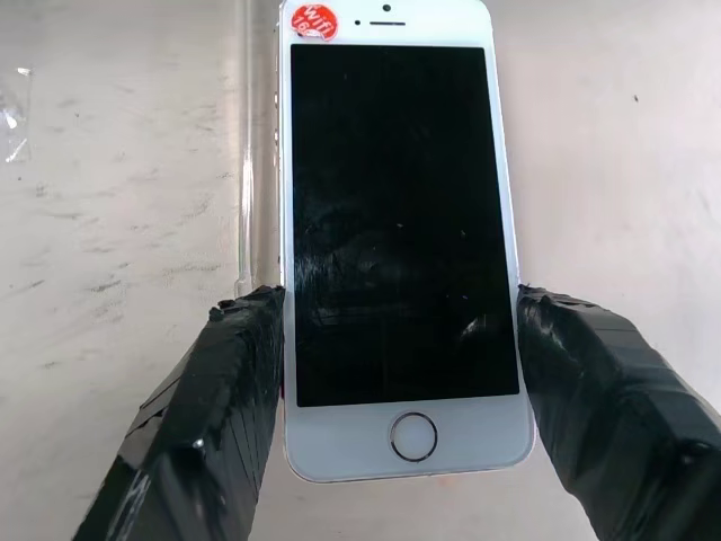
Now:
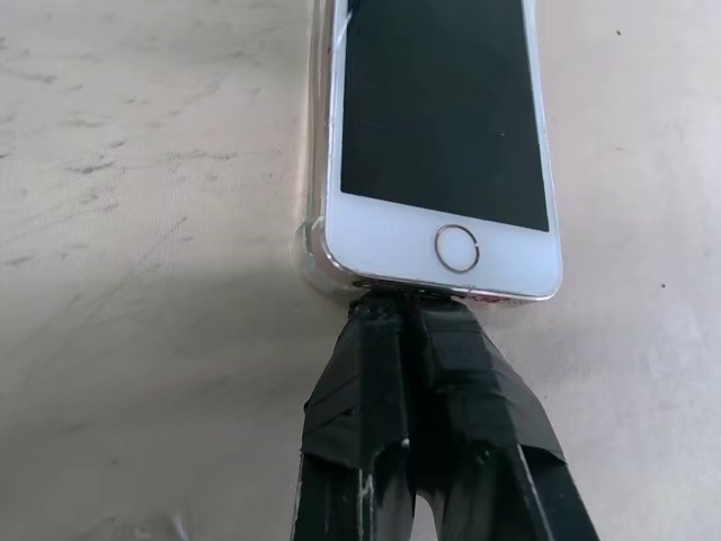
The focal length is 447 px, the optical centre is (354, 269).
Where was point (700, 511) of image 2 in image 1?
out of view
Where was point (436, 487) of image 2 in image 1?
on the gripper
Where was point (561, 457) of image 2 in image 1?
on the gripper
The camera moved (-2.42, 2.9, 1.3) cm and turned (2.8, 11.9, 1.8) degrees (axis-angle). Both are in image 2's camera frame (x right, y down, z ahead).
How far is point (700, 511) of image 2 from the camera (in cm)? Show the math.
Same point in image 1: out of view, so can't triangulate
Depth ≈ 11.3 cm
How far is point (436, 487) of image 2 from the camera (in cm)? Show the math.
Same point in image 1: it moves with the camera, so can't triangulate
Depth ≈ 6.5 cm
